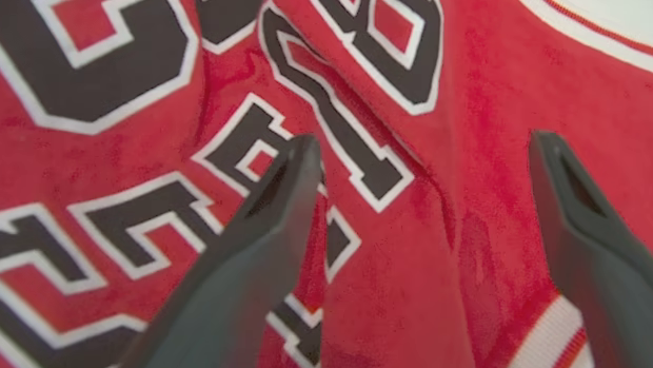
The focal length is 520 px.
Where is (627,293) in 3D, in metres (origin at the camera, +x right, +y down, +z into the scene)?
(0.041, 0.015, 0.069)

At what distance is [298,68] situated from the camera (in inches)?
5.56

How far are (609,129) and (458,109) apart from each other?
0.166ft

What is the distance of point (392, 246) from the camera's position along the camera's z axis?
11.5cm

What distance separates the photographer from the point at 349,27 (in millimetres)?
121

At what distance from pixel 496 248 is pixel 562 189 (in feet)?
0.198

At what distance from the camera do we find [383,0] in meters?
0.113

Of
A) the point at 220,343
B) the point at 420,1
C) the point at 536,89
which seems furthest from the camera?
the point at 536,89

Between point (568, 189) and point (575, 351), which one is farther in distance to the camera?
point (575, 351)

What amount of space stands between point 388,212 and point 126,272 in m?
0.060

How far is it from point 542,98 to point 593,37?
1.37 inches

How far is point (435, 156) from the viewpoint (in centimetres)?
11.3

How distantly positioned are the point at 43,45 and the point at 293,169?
65mm

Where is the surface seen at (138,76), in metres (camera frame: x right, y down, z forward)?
(-0.046, -0.027, 0.133)

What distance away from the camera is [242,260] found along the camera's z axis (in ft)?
0.262

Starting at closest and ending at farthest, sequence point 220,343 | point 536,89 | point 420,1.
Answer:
point 220,343, point 420,1, point 536,89

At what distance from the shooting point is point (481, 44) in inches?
6.05

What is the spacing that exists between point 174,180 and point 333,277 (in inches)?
1.87

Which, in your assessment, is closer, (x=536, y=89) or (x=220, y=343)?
(x=220, y=343)

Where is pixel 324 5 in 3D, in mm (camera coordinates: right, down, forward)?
(0, -43, 124)

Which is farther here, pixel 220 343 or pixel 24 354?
pixel 24 354

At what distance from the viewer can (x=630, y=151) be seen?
15.1 centimetres

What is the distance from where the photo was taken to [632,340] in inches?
2.57
